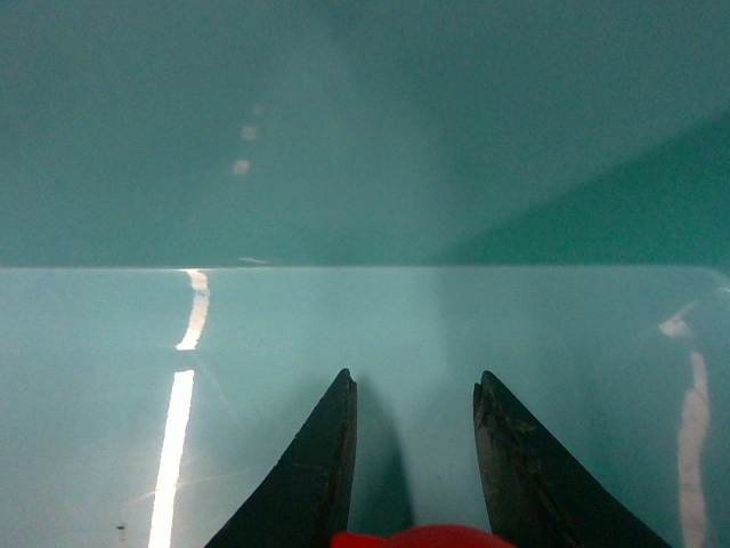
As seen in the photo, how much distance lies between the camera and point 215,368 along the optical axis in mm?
110

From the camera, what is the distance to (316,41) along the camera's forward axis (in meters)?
0.071

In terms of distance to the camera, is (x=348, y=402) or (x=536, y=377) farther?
(x=536, y=377)

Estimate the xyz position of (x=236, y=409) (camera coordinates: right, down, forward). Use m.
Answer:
(-0.031, 0.028, 0.106)

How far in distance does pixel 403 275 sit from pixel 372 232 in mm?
17

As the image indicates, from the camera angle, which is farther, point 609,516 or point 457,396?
point 457,396

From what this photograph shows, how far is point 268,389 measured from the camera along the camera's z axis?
0.351 ft

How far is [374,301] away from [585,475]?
0.061m

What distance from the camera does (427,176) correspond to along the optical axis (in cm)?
9.3

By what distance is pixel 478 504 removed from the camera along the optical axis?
96 mm

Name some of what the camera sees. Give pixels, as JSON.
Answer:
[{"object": "red block", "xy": [422, 537]}]

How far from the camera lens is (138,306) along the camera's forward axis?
0.382ft

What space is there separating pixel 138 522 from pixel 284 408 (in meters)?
0.038

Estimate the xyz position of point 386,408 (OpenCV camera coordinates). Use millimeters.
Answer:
(4, 28, 105)

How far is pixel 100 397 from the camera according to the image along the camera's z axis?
10.8cm

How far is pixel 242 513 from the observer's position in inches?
2.47

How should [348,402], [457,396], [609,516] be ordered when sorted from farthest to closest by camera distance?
1. [457,396]
2. [348,402]
3. [609,516]

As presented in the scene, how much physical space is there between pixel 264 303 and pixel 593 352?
82mm
